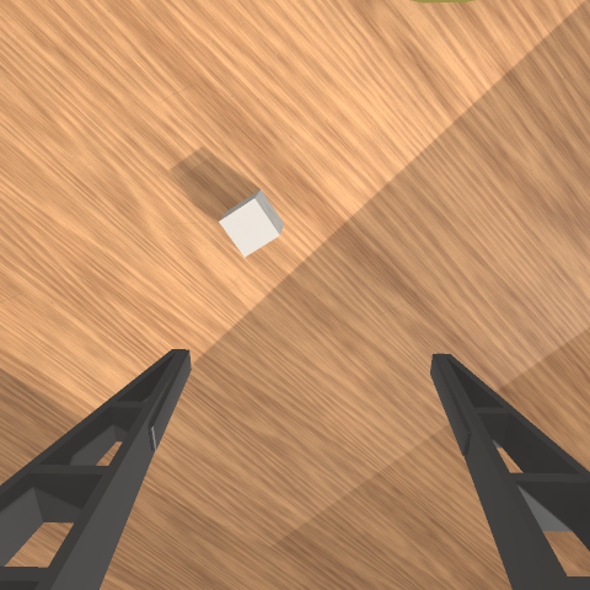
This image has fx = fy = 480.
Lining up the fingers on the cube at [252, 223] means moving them 3cm left and 1cm up.
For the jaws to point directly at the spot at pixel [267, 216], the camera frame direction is up.
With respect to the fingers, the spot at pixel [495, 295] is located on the right.
